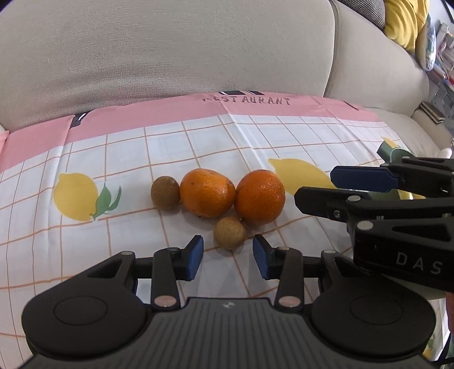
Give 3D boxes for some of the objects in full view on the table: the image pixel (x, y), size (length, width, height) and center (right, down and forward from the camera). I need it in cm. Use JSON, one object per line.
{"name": "small brown round fruit", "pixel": [229, 234], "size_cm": [2.4, 2.2, 2.2], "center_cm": [0.1, 4.2, 16.7]}
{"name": "small brown round fruit", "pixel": [165, 190], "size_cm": [2.4, 2.3, 2.3], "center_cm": [-5.4, 0.9, 18.0]}

